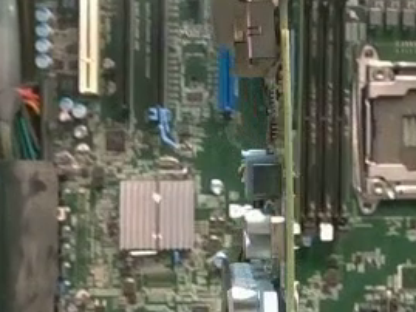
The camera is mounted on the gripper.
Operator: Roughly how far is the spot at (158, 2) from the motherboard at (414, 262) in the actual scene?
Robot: 22.5 centimeters
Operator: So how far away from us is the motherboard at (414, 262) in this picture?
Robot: 37.5 centimeters
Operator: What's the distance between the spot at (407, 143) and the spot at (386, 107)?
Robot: 2.6 centimeters
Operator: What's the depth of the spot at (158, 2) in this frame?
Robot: 36.9 centimeters
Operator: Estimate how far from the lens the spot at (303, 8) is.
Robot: 36.5 centimeters
